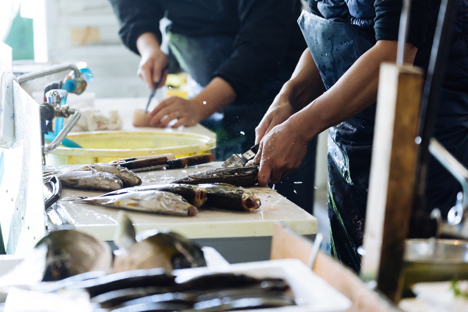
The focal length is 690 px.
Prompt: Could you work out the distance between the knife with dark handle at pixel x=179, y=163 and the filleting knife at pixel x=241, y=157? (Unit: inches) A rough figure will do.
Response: roughly 6 inches

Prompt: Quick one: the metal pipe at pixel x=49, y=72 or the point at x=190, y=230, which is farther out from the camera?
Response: the metal pipe at pixel x=49, y=72

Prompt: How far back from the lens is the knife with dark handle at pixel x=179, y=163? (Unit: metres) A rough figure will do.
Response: roughly 1.63 metres

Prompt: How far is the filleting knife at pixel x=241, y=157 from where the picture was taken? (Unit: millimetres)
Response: roughly 1615 millimetres

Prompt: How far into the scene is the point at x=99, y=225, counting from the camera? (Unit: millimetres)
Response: roughly 1223 millimetres

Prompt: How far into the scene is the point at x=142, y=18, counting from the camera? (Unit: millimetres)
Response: roughly 2503 millimetres

